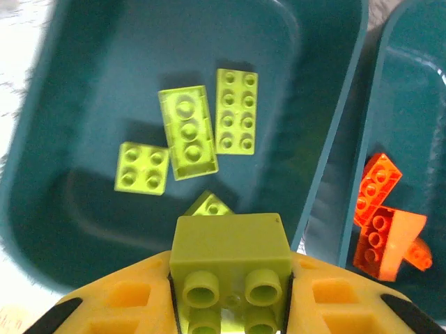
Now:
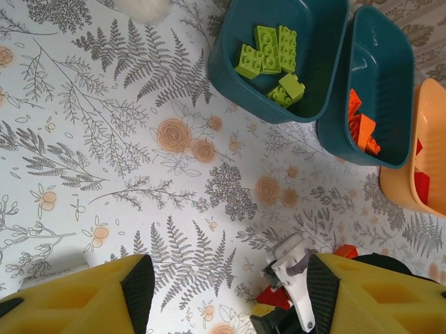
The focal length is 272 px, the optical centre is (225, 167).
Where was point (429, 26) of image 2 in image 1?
out of view
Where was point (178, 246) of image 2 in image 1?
out of view
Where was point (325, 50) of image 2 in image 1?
[309, 116]
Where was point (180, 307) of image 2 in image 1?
out of view
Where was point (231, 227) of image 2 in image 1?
out of view
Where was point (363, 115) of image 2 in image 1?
[398, 212]
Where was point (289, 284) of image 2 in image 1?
out of view
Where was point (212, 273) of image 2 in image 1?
out of view
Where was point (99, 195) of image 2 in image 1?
out of view
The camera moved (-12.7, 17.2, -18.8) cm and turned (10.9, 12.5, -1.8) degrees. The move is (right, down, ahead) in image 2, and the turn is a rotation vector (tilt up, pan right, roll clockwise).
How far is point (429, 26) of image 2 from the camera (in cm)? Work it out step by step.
In image 1: out of view, so can't triangulate
Depth by eye ≈ 53.3 cm
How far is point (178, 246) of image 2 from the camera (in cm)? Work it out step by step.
In image 1: out of view, so can't triangulate
Depth by eye ≈ 30.6 cm
